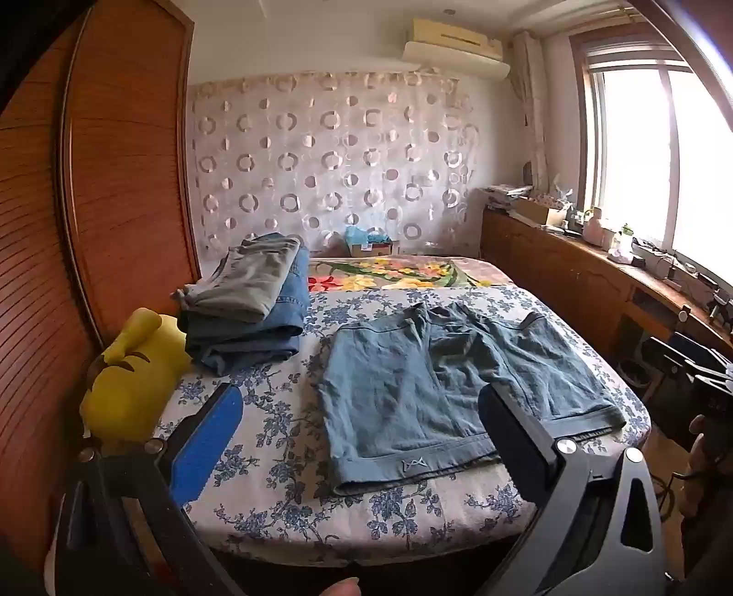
Checking: how far is the yellow plush toy at (133, 381) from my camera right now? Reply in plain English. 38.4 cm or so.
What's the distance to the point at (558, 379) from the camera position? Reply in plain English. Looks like 31.3 cm.
In this image, is the bed at (275, 459) over 20 cm away from the camera? Reply YES or NO. YES
depth of the point at (220, 200)
Reply in plain English. The camera is 184.5 cm from the point at (220, 200).
Give me the range from the camera to the point at (434, 242). Reply in plain English. 213.5 cm or so.
Depth of the point at (544, 368) from the viewer? Reply in plain English. 33.1 cm.
Ranking the point at (378, 95) and the point at (401, 299) by distance from the camera, which comes out farther? Reply in plain English. The point at (378, 95) sits farther back.
